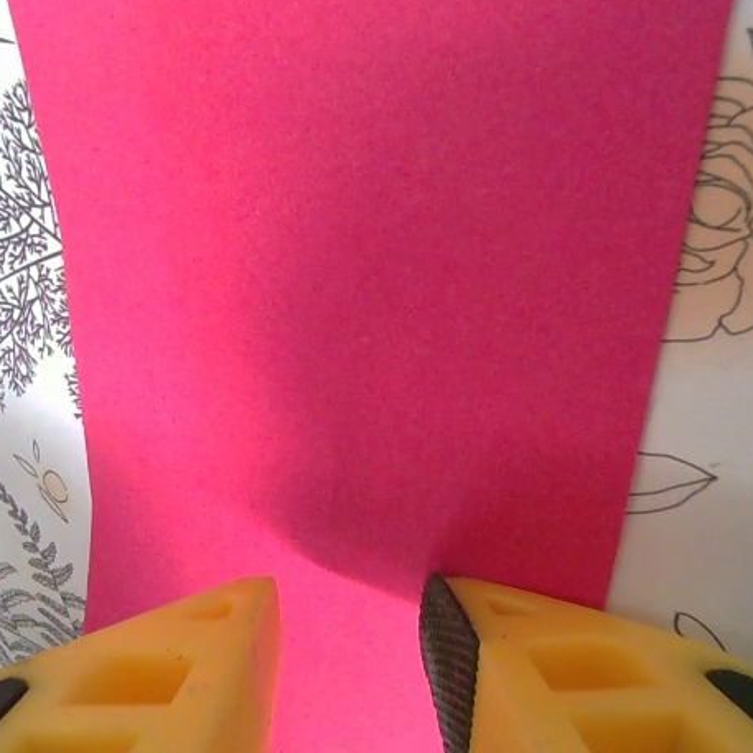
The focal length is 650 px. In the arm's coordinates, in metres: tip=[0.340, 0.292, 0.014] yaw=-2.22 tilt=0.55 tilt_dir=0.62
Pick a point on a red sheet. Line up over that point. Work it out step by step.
Red sheet: at (374, 196)
Going straight down, the gripper lands at: (376, 587)
Error right in the image ≈ 0.001 m
Error up in the image ≈ 0.057 m
Image right, in the arm's axes = (cos(yaw), sin(yaw)) = (cos(-2.22), sin(-2.22)) = (-0.605, -0.797)
Image up, in the arm's axes = (-sin(yaw), cos(yaw)) = (0.797, -0.605)
Move = error right * image right + error up * image up = 0.001 * (-0.605, -0.797) + 0.057 * (0.797, -0.605) = (0.045, -0.035) m
Target = tip + move = (0.340, 0.292) + (0.045, -0.035) = (0.385, 0.257) m
Length of the move = sqrt(0.045^2 + (-0.035)^2) = 0.057 m
Lined up already (within 0.02 m)? 0.057 >= 0.02, so no
